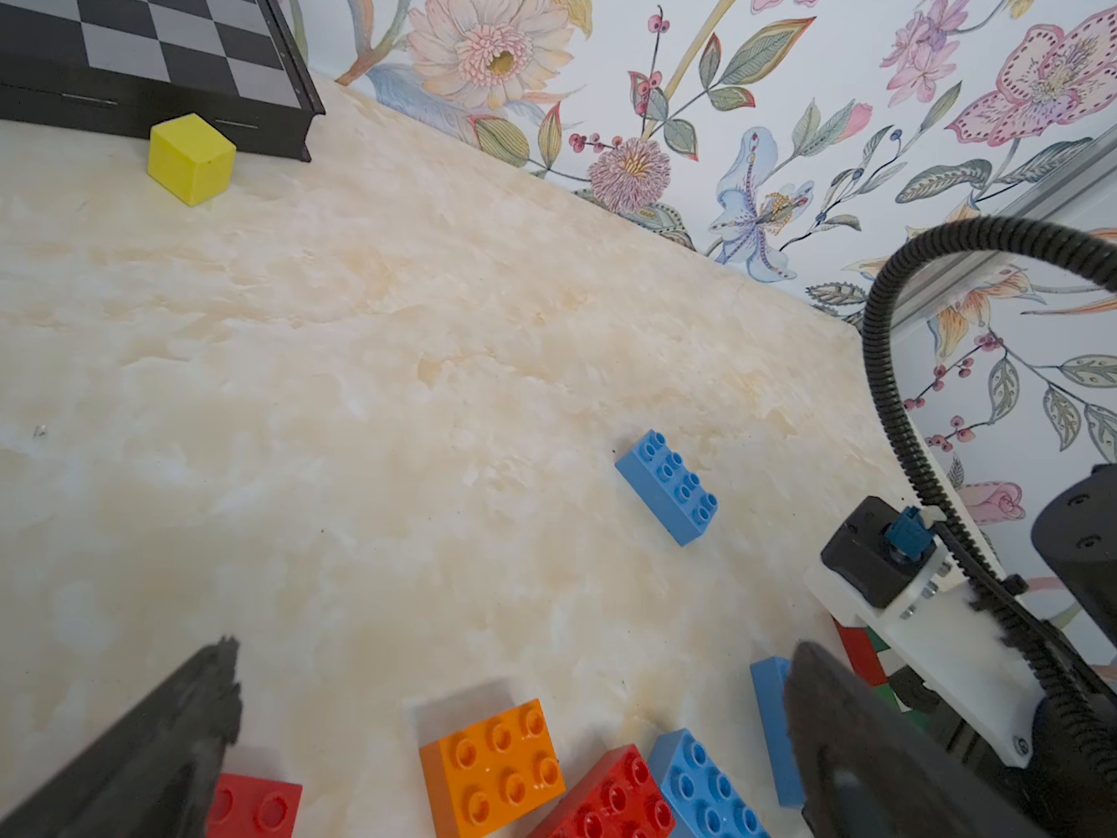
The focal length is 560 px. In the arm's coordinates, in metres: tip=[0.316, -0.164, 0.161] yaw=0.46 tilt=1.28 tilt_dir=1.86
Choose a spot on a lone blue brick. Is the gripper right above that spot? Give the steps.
Lone blue brick: at (666, 487)
Where the gripper would land: (307, 797)
Gap right in the picture ≈ 0.181 m
Gap up in the picture ≈ 0.159 m
Picture right, in the arm's axes = (cos(yaw), sin(yaw)) = (cos(0.46), sin(0.46)) = (0.896, 0.444)
Picture up, in the arm's axes = (-sin(yaw), cos(yaw)) = (-0.444, 0.896)
Move = gap right × picture right + gap up × picture up = 0.181 × (0.896, 0.444) + 0.159 × (-0.444, 0.896) = (0.092, 0.223) m
New position = tip + move = (0.316, -0.164) + (0.092, 0.223) = (0.408, 0.059) m
Distance to move = √(0.092² + 0.223²) = 0.241 m
Lined up (within 0.02 m)? 0.241 ≥ 0.02, so no
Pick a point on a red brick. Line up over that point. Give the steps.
Red brick: at (248, 821)
Where the gripper would land: (307, 797)
Gap right in the picture ≈ -0.017 m
Gap up in the picture ≈ -0.006 m
Picture right, in the arm's axes = (cos(yaw), sin(yaw)) = (cos(0.46), sin(0.46)) = (0.896, 0.444)
Picture up, in the arm's axes = (-sin(yaw), cos(yaw)) = (-0.444, 0.896)
Move = gap right × picture right + gap up × picture up = -0.017 × (0.896, 0.444) + (-0.006) × (-0.444, 0.896) = (-0.013, -0.013) m
New position = tip + move = (0.316, -0.164) + (-0.013, -0.013) = (0.303, -0.177) m
Distance to move = √((-0.013)² + (-0.013)²) = 0.018 m
Lined up before moving (within 0.02 m)? 0.018 < 0.02, so yes
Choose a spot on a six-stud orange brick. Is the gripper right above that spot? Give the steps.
Six-stud orange brick: at (493, 764)
Where the gripper would land: (307, 797)
Gap right in the picture ≈ 0.065 m
Gap up in the picture ≈ 0.014 m
Picture right, in the arm's axes = (cos(yaw), sin(yaw)) = (cos(0.46), sin(0.46)) = (0.896, 0.444)
Picture up, in the arm's axes = (-sin(yaw), cos(yaw)) = (-0.444, 0.896)
Move = gap right × picture right + gap up × picture up = 0.065 × (0.896, 0.444) + 0.014 × (-0.444, 0.896) = (0.052, 0.041) m
New position = tip + move = (0.316, -0.164) + (0.052, 0.041) = (0.368, -0.123) m
Distance to move = √(0.052² + 0.041²) = 0.066 m
Lined up (within 0.02 m)? 0.066 ≥ 0.02, so no
